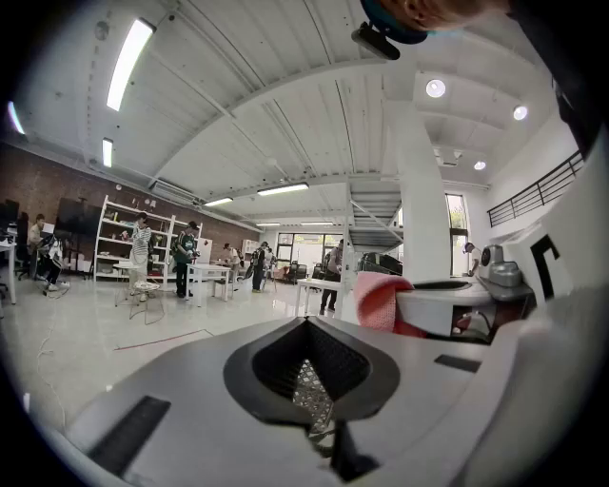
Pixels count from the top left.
Determine whether the point at x=317, y=151 or the point at x=283, y=332 is closer to the camera.
(a) the point at x=317, y=151
(b) the point at x=283, y=332

(b) the point at x=283, y=332

Estimate depth: the point at x=339, y=206.
(a) 428 cm
(b) 2065 cm
(c) 723 cm
(d) 1222 cm

(a) 428 cm

Let me check the distance from the point at x=270, y=366 to the point at x=283, y=332.
(a) 2 cm
(b) 4 cm

(a) 2 cm

Can you tell how far the point at x=270, y=366 is from the camera?
(a) 6 cm
(b) 23 cm
(c) 12 cm

(a) 6 cm

What's the z-distance of the point at x=313, y=168 from the camera?
(a) 594 cm
(b) 898 cm
(c) 393 cm
(d) 260 cm

(d) 260 cm

Can you tell how far the point at x=192, y=166 is from the camera?
(a) 475 cm
(b) 132 cm
(c) 250 cm

(c) 250 cm

